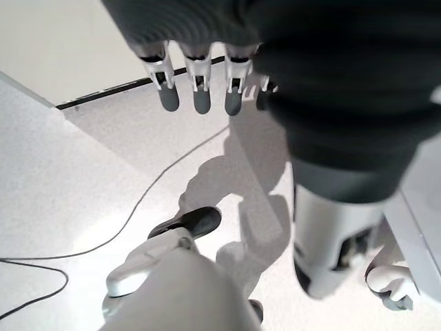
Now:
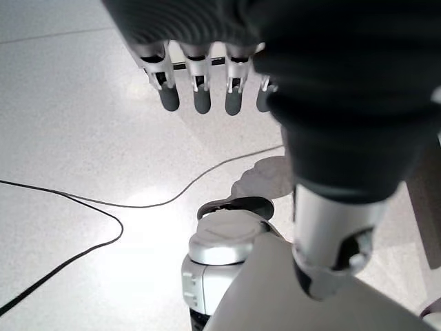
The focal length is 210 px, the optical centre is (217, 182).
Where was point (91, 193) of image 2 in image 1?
[27, 250]
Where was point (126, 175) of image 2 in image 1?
[62, 222]
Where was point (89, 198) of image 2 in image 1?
[27, 256]
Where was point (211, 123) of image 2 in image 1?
[142, 146]
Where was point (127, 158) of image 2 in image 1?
[59, 204]
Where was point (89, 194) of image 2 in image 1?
[26, 252]
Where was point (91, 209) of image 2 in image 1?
[31, 267]
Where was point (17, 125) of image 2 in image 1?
out of view
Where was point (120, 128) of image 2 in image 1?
[44, 174]
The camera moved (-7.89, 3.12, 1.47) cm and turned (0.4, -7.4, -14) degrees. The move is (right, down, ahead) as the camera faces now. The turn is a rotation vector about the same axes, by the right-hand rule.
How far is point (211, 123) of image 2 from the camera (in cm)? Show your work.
Same point in image 1: (142, 146)
Lens distortion: small
Without the rotation = (142, 146) rotated by (-0.4, 7.4, 14) degrees = (181, 135)
Disparity in x = 181 − 211 = -30 px
Pixels from centre = 181 − 217 = -36 px
Depth = (focal length × move right − pixels from centre × move ahead) ÷ disparity = (210 × (-7.89) − (-36) × 1.47) ÷ (-30) = (-1656.9 − (-52.92)) ÷ (-30) = -1603.98 ÷ (-30) = 53.5 cm
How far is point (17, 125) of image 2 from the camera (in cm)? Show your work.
Same point in image 1: out of view, so can't triangulate
Depth by eye ≈ 55.0 cm
